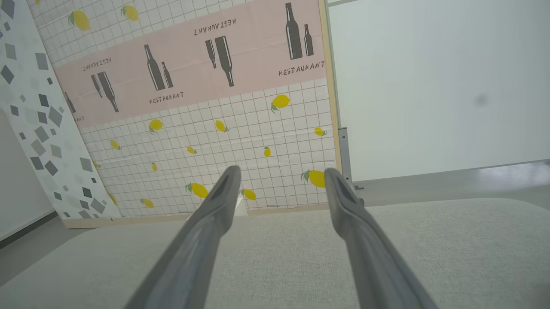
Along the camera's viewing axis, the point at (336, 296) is 10 inches out.
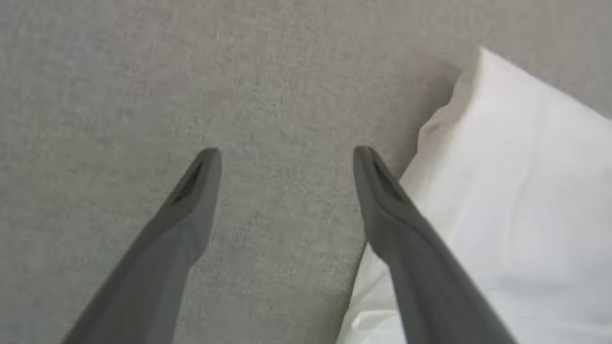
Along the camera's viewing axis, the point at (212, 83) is 7 inches out.
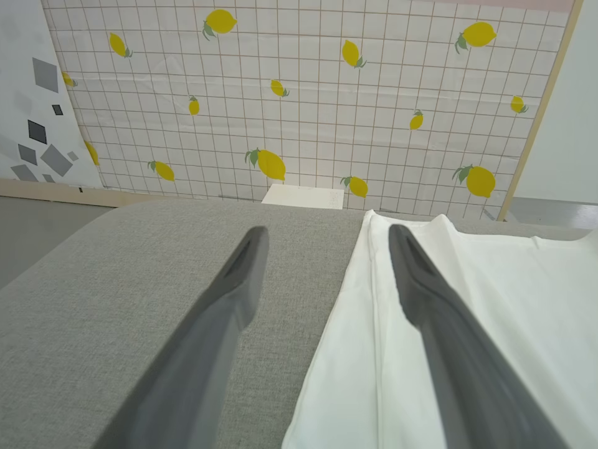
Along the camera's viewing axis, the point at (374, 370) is 8 inches out.
